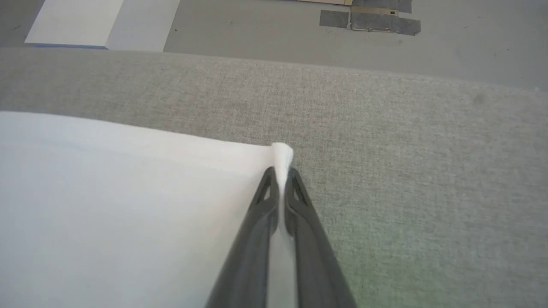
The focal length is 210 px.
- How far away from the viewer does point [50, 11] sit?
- It's 437 millimeters away.
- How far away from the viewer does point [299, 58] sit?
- It's 528 millimeters away.
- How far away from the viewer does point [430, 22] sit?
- It's 524 millimeters away.
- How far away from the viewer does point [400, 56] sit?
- It's 509 millimeters away.
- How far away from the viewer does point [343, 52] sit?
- It's 522 millimeters away.
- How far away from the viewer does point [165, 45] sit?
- It's 577 millimeters away.
